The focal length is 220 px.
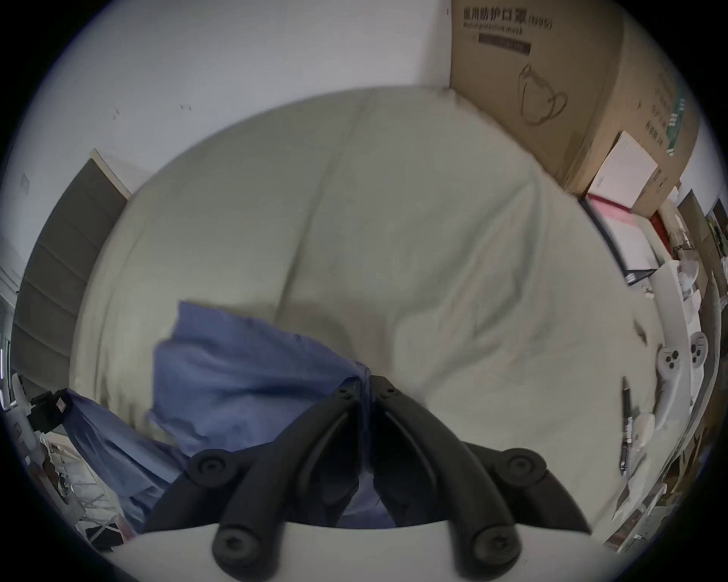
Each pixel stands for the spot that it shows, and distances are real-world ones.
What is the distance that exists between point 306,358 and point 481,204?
9.76 inches

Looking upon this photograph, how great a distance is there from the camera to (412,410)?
0.075 m

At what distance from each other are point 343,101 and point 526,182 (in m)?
0.489

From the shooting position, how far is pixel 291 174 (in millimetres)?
280

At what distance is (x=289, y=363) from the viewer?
165mm

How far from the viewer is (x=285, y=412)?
15.0 centimetres

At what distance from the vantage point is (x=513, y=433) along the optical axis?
12.3 cm

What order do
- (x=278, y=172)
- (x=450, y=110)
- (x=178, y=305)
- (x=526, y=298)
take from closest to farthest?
1. (x=526, y=298)
2. (x=178, y=305)
3. (x=278, y=172)
4. (x=450, y=110)

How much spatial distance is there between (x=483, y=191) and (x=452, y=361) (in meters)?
0.211

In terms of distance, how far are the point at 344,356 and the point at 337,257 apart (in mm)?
94

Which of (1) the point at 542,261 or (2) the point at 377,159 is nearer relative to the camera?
(1) the point at 542,261

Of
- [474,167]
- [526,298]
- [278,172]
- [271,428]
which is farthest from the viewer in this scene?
[278,172]

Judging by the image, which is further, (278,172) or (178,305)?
(278,172)

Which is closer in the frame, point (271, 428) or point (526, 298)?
point (271, 428)

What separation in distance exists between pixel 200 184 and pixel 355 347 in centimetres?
47.1

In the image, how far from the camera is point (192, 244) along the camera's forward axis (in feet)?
0.830

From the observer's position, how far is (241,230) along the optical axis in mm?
244

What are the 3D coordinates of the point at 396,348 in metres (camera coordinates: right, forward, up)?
(0.026, 0.165, -0.045)

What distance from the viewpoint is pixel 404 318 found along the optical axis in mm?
174

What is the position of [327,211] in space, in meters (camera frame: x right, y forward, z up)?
(-0.042, 0.235, 0.092)

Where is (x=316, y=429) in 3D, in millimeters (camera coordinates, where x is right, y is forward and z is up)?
(-17, 64, -48)

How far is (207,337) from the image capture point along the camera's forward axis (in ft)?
0.596

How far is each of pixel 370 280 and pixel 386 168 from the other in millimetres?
172
